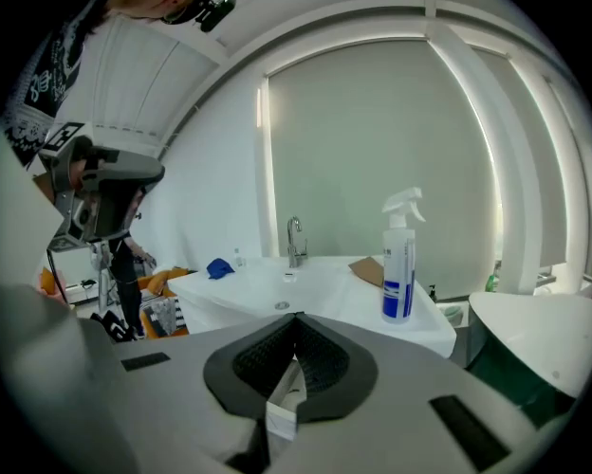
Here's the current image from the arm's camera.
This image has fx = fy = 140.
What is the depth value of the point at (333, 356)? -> ~6.1 centimetres
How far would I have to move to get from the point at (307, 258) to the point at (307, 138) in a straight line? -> ~83.0 centimetres
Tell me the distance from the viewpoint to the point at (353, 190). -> ~80.6 centimetres
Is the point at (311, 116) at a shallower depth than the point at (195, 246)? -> Yes
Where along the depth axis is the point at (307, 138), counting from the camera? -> ~90.1 centimetres
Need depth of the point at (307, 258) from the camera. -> ~73.4 centimetres
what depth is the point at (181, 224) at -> ~151.6 centimetres
